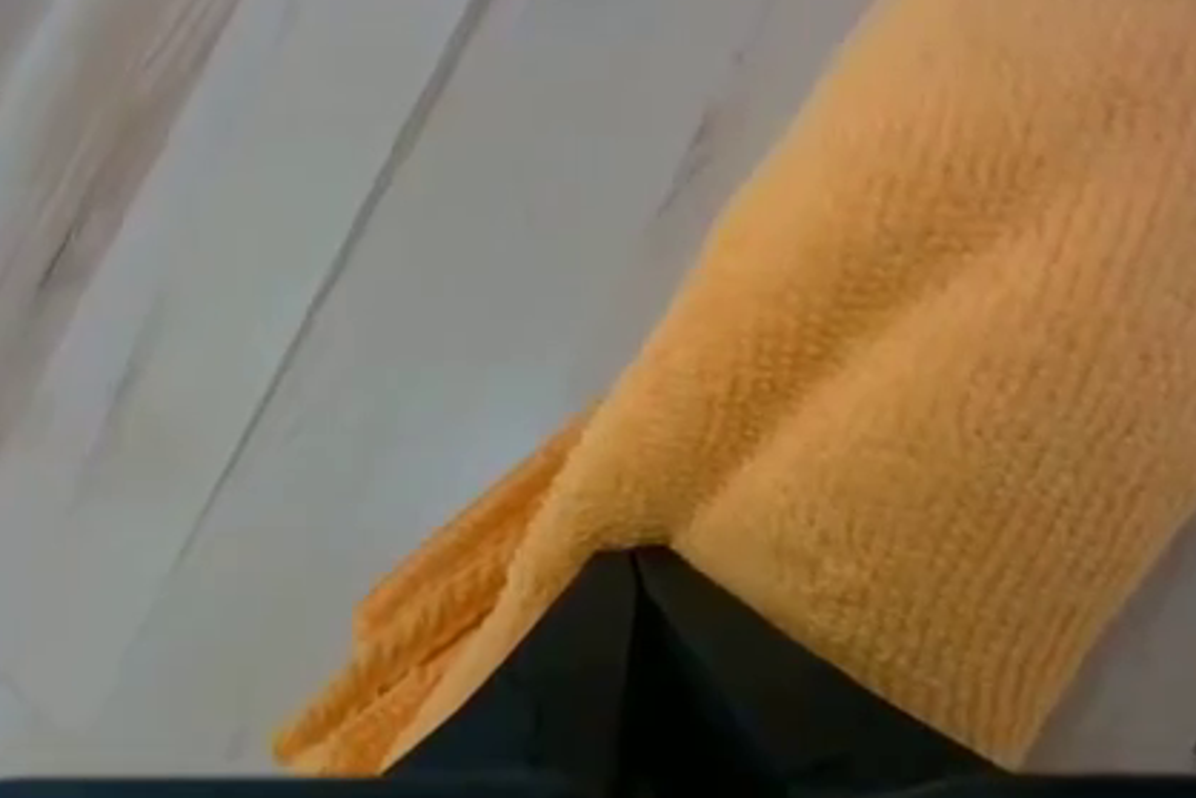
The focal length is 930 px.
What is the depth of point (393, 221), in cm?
12.8
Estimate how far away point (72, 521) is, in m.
0.14
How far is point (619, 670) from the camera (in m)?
0.07
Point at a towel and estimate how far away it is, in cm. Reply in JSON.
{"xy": [1060, 233], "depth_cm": 9.1}
